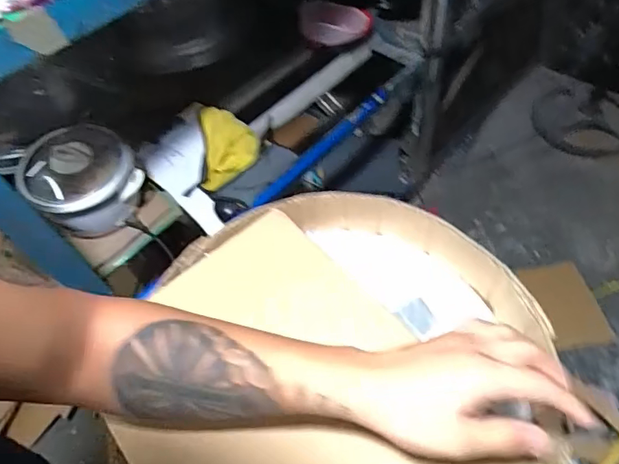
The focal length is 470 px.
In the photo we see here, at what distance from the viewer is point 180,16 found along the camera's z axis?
1309mm

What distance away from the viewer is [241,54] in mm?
1445

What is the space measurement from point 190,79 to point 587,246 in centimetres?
159.1

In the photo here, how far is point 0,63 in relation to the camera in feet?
1.627

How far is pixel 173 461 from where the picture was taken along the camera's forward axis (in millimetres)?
428

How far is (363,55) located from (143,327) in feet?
3.771

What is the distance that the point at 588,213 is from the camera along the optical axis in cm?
187.5

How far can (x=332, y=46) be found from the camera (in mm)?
1326

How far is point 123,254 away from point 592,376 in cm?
136.7

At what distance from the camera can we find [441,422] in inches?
12.89

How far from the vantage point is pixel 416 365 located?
0.348m

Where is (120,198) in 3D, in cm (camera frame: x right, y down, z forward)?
(-37.1, -7.0, 92.8)

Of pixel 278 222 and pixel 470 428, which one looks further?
pixel 278 222

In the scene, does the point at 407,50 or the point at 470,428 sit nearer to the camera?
the point at 470,428

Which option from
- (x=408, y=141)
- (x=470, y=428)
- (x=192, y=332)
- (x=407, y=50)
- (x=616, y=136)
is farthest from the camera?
(x=616, y=136)

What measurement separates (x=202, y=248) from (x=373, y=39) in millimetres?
1012

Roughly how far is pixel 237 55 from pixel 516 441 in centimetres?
136.3

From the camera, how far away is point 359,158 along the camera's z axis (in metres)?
1.897

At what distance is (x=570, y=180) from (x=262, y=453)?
1970mm

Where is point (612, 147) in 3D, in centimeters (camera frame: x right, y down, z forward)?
(132.1, -37.1, 199.4)

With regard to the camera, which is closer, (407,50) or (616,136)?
(407,50)

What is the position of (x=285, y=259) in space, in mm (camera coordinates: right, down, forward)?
(-27, 30, 550)

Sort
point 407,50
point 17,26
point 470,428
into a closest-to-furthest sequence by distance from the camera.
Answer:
point 470,428, point 17,26, point 407,50
